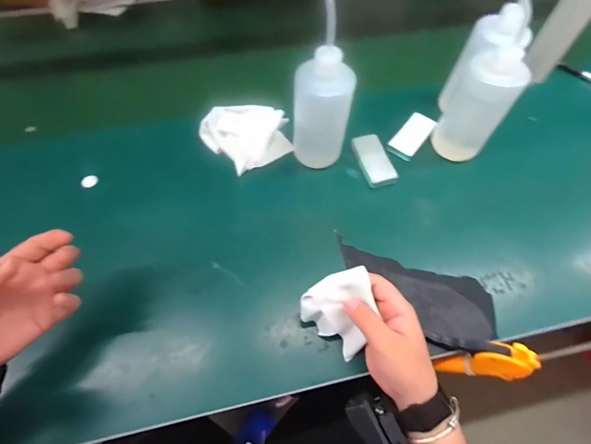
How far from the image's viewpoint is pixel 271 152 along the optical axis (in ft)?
1.730

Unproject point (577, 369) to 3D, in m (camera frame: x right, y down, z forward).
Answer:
(0.861, 0.450, 1.002)

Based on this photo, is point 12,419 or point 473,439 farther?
point 473,439

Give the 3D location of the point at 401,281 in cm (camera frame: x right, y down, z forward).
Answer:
(13.8, 7.7, 42.6)

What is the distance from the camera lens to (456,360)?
0.398 metres

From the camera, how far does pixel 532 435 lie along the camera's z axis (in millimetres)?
1005

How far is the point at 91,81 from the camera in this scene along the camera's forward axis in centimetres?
73.9

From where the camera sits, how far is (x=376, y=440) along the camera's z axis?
324mm

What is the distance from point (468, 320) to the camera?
0.402m

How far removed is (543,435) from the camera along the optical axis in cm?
98.9

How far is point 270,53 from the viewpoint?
69.6 cm

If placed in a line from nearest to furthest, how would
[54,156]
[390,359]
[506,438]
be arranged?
[390,359]
[54,156]
[506,438]

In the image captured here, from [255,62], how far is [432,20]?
1.967 ft

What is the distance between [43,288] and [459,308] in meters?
0.467

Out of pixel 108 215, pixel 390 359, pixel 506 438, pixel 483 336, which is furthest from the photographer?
pixel 506 438

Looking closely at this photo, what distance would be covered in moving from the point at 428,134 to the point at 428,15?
25.14 inches

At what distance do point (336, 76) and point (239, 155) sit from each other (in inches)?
7.68

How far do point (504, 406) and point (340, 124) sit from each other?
1.136 meters

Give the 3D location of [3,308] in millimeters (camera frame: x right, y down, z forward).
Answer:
(-268, 79, 301)

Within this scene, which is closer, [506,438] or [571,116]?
[571,116]

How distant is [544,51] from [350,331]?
57.1 cm

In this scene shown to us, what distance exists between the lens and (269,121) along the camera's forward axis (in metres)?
0.538
